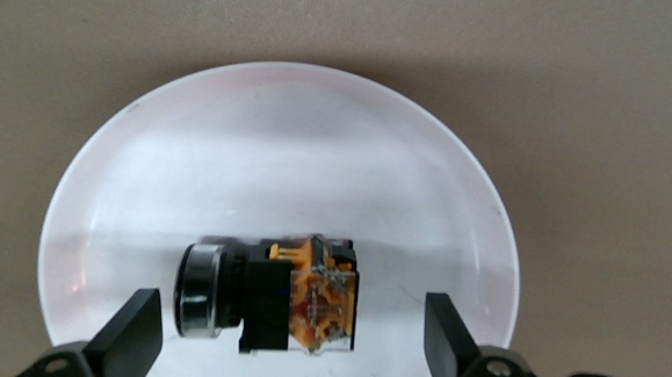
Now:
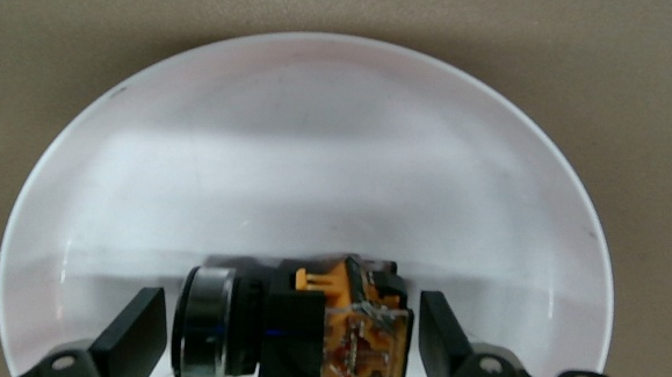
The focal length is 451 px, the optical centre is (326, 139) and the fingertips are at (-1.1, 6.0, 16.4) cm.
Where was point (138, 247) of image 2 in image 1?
[147, 230]
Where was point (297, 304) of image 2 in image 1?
[270, 269]
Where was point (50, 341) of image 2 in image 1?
[77, 306]
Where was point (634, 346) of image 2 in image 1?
[546, 304]
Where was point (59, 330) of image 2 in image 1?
[85, 296]
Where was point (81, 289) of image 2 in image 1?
[102, 263]
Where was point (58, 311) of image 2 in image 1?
[84, 281]
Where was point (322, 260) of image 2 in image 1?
[292, 238]
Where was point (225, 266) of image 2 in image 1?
[215, 243]
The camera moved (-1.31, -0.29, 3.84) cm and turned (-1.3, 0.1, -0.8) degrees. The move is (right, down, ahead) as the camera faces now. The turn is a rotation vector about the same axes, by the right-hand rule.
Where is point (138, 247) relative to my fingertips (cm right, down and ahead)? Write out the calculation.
Match in image 1: (147, 230)
Lens distortion: small
Without the rotation = (147, 230) rotated by (1.3, -0.1, 0.8) degrees = (146, 217)
Parallax in y = 217 − 247 = -30 px
Pixels from centre = 217 − 139 = 78 px
Depth = (focal length × move down − pixels from centre × move ahead) / parallax = (451 × (-0.29) − 78 × 3.84) / (-30) = (-130.79 − 299.52) / (-30) = -430.31 / (-30) = 14.3 cm
Right of the camera = (x − centre x) × depth / focal length = (138 − 326) × 14.3 / 451 = -6.0 cm
Down from the camera = (y − centre y) × depth / focal length = (247 − 139) × 14.3 / 451 = 3.4 cm
Offset = (right, down, depth) − fingertips = (-6.0, 3.4, 14.3) − (-1.1, 6.0, 16.4) = (-4.9, -2.6, -2.1) cm
Between the fingers? no
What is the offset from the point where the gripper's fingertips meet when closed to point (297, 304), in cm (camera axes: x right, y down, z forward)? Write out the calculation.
Match in image 1: (270, 269)
Lens distortion: small
Without the rotation = (270, 269) rotated by (1.3, -0.1, 0.8) degrees = (268, 257)
Parallax in y = 257 − 304 = -47 px
Pixels from centre = 257 − 139 = 118 px
Depth = (focal length × move down − pixels from centre × move ahead) / parallax = (451 × (-0.29) − 118 × 3.84) / (-47) = (-130.79 − 453.12) / (-47) = -583.91 / (-47) = 12.4 cm
Right of the camera = (x − centre x) × depth / focal length = (297 − 326) × 12.4 / 451 = -0.8 cm
Down from the camera = (y − centre y) × depth / focal length = (304 − 139) × 12.4 / 451 = 4.5 cm
Offset = (right, down, depth) − fingertips = (-0.8, 4.5, 12.4) − (-1.1, 6.0, 16.4) = (0.3, -1.5, -4.0) cm
Between the fingers? no
